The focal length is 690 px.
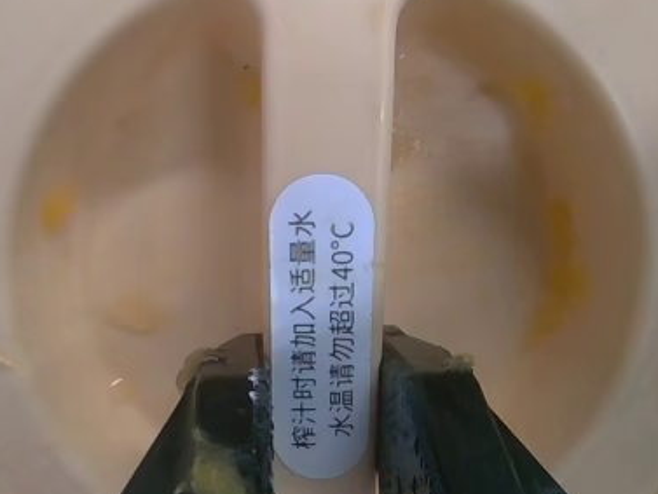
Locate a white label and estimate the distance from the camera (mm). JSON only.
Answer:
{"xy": [325, 316], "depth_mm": 87}

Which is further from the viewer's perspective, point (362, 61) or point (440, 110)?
point (440, 110)

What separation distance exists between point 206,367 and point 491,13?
0.199 ft

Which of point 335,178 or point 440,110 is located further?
point 440,110

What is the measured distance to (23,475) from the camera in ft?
0.330

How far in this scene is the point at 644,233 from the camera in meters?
0.105

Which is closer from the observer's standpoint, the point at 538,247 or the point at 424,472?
the point at 424,472

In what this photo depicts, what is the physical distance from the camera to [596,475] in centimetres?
11.0

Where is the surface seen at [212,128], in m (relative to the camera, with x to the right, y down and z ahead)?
(-0.019, -0.019, 0.112)

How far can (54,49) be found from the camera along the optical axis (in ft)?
0.290

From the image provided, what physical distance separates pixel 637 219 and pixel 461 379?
0.141ft

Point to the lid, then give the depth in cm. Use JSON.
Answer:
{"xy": [39, 107], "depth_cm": 9.0}

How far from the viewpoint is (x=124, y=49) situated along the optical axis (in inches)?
3.67

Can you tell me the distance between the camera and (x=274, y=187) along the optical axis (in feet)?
0.281

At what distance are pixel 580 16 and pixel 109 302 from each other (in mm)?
82

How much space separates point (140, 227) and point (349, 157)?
0.043 metres

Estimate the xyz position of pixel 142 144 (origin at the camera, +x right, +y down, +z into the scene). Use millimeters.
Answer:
(-30, -16, 108)

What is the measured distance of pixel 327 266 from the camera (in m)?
0.086

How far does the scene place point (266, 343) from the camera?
0.295 ft
